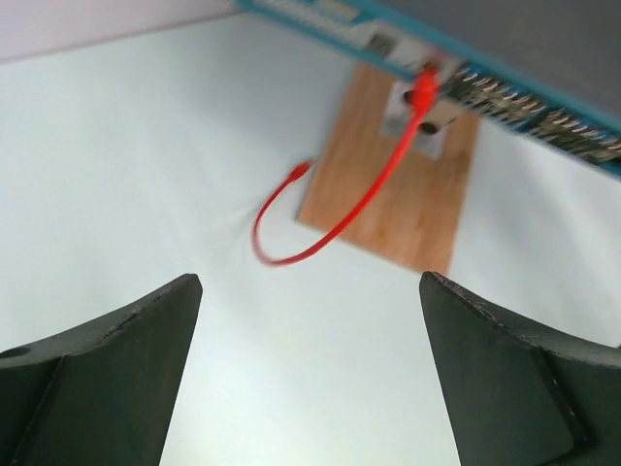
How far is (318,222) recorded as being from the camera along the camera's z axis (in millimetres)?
491

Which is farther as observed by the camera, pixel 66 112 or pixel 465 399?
pixel 66 112

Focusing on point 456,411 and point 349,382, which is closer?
point 456,411

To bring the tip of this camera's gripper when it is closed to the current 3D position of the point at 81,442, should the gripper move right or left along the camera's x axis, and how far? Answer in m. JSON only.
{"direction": "left", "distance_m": 0.045}

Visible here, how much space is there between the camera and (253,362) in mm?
437

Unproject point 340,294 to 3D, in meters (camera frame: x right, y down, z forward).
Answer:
(0.033, 0.075, 0.483)

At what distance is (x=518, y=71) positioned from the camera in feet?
0.748

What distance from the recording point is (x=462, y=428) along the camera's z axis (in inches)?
4.27

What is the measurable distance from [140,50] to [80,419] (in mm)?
530

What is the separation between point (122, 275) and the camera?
423 mm

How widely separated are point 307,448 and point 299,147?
0.373 m

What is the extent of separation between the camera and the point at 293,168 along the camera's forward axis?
507 mm

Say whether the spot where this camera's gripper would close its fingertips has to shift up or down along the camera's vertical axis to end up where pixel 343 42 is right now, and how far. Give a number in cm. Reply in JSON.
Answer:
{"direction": "up", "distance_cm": 14.4}

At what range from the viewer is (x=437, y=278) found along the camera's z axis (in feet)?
0.439

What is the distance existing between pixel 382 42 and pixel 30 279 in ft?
1.363

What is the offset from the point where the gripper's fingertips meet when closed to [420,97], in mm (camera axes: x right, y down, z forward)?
(69, -105, 89)

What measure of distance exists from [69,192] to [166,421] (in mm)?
402

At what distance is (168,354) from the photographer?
0.117 meters

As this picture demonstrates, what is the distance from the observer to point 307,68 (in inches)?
21.61

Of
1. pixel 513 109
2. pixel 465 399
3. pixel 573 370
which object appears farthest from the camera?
pixel 513 109

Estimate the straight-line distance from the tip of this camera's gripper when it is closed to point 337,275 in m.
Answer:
0.341

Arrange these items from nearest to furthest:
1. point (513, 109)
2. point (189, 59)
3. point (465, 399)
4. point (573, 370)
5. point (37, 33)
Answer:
point (573, 370) → point (465, 399) → point (513, 109) → point (37, 33) → point (189, 59)

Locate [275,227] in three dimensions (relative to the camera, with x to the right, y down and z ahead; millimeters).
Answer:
(-49, -10, 481)

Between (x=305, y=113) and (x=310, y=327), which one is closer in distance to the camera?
(x=310, y=327)

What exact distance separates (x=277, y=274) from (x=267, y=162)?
0.148m

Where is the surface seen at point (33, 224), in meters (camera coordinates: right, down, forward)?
(-0.307, -0.012, 0.411)

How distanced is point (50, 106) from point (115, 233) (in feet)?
0.567
